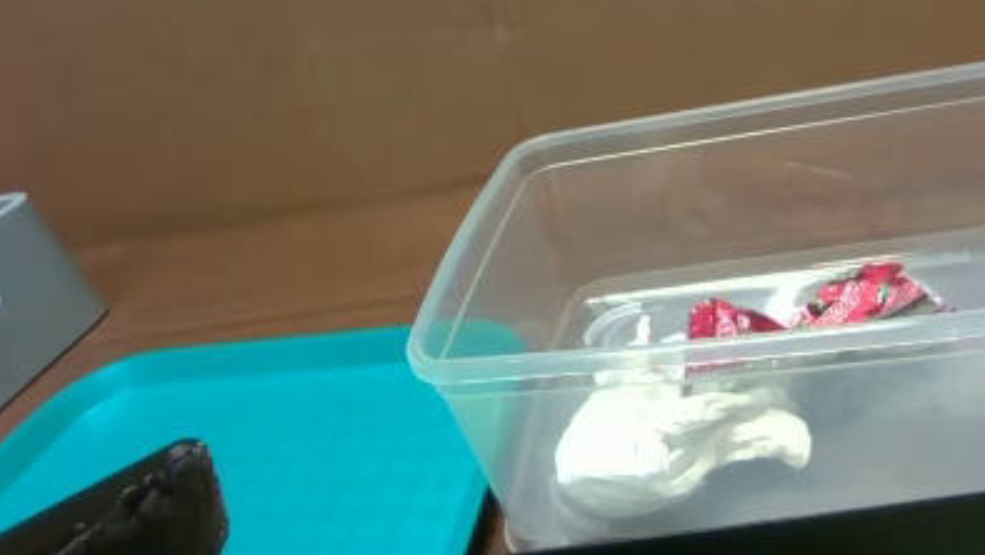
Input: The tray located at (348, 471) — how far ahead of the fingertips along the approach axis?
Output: 221 mm
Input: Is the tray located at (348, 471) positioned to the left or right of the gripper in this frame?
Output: left
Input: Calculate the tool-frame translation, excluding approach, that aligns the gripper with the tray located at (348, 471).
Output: left 124 mm, down 210 mm
